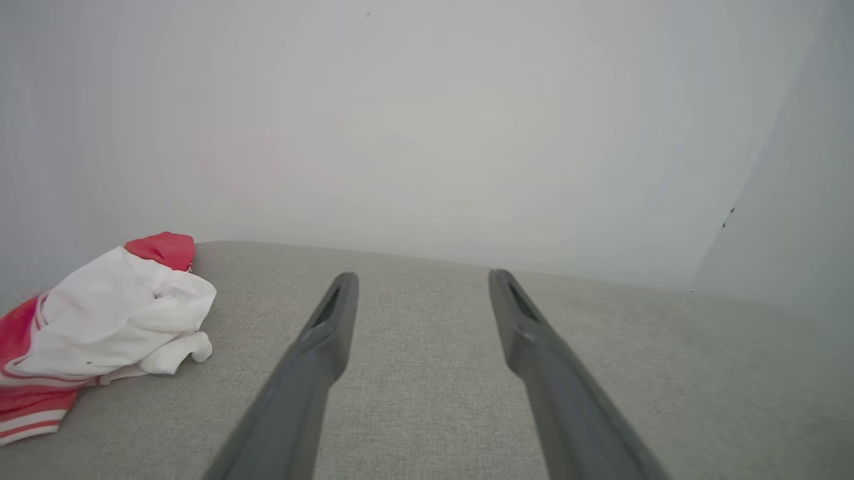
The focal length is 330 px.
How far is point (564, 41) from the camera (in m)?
0.52
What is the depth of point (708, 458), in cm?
23.4
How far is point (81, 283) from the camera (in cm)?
24.1
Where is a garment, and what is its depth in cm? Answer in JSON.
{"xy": [101, 327], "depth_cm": 22.9}
